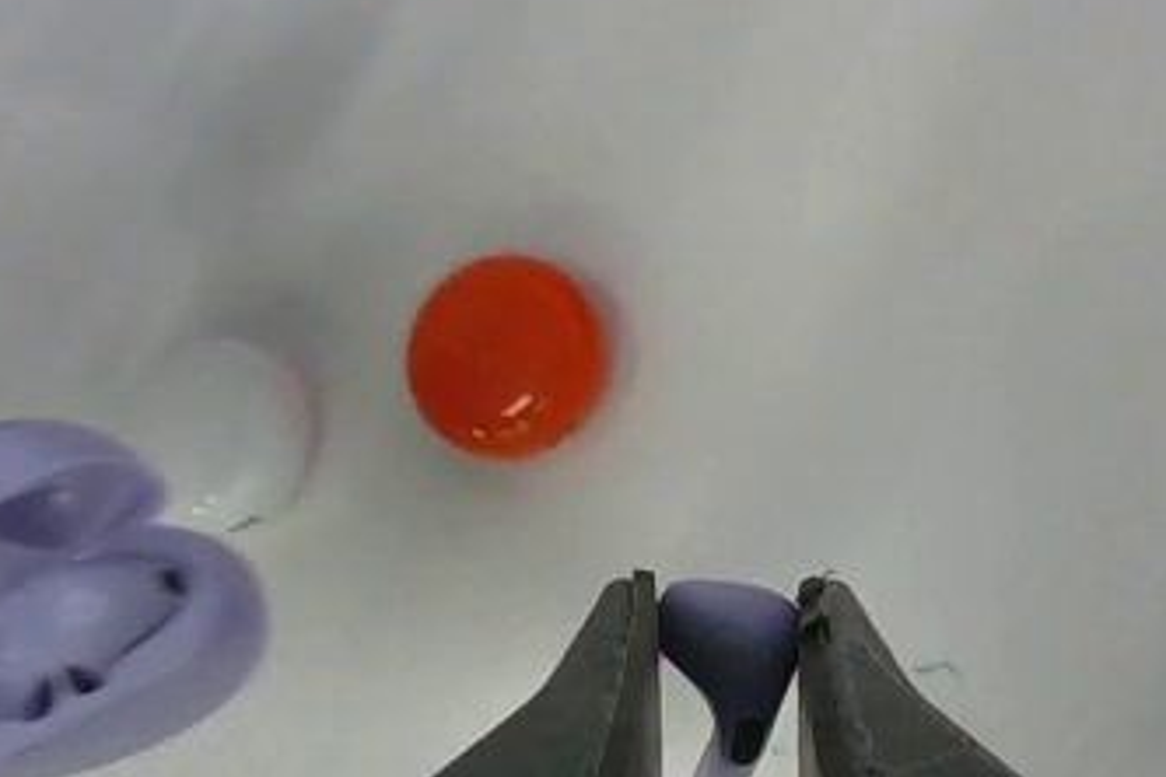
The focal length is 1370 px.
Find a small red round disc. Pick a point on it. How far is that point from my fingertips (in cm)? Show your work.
Where the fingertips would meet: at (736, 607), depth ≈ 14.9 cm
Small red round disc: at (509, 358), depth ≈ 31.5 cm
Ahead = object depth − fingertip depth = 31.5 − 14.9 = 16.6 cm
Right of the fingertips ≈ -5.4 cm
Down from the fingertips ≈ -3.8 cm
Distance = √(ahead² + right² + down²) = √(16.6² + (-5.4)² + (-3.8)²) = 17.9 cm
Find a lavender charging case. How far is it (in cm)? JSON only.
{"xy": [71, 624], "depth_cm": 17.5}
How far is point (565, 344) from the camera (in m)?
0.314
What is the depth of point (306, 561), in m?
0.340
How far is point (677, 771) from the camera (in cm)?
30.6
